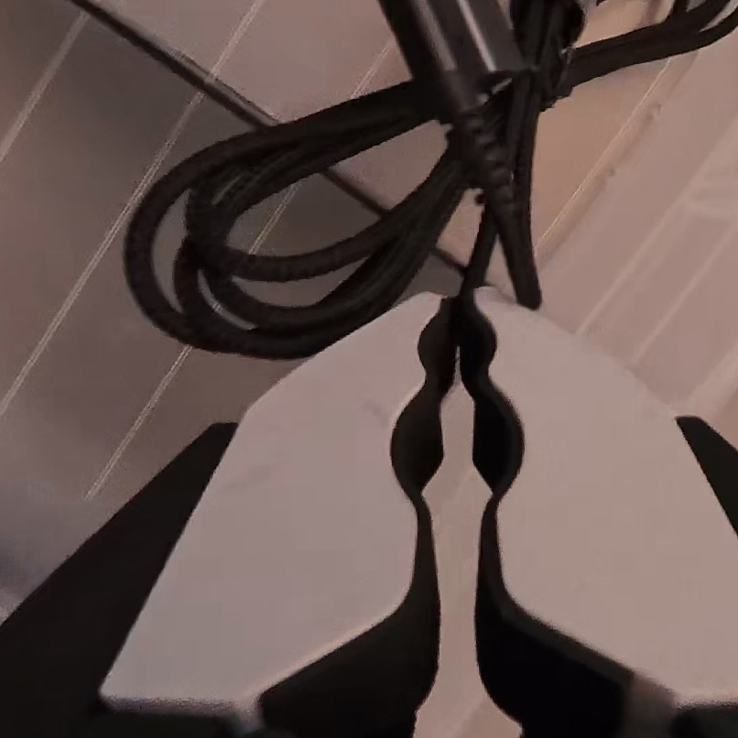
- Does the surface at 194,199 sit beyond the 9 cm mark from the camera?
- Yes
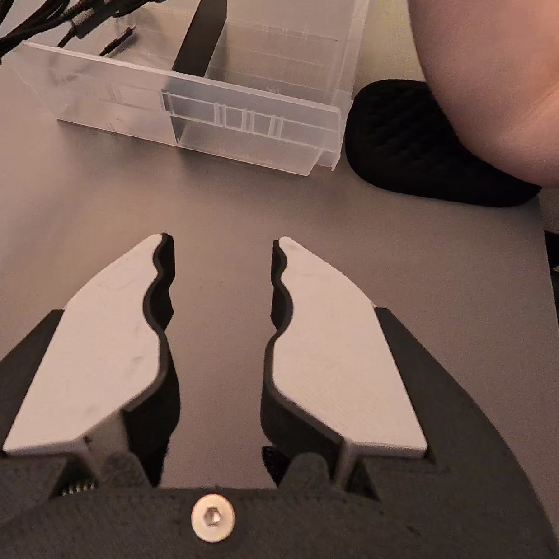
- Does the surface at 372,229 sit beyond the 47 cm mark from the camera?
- No
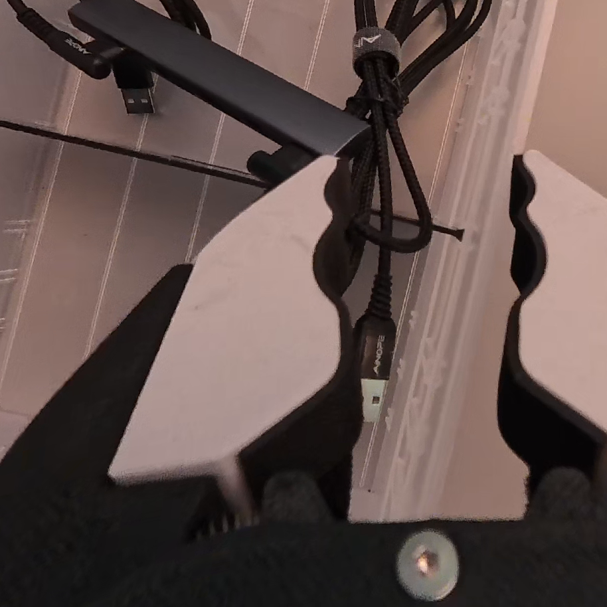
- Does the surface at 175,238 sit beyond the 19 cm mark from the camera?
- Yes
